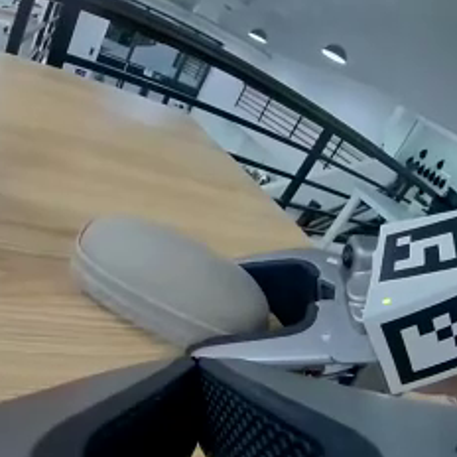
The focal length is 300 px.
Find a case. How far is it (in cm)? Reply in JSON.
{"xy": [166, 276], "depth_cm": 20.4}
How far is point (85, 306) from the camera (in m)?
0.21
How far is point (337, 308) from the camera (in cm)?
18.3
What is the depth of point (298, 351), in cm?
16.4
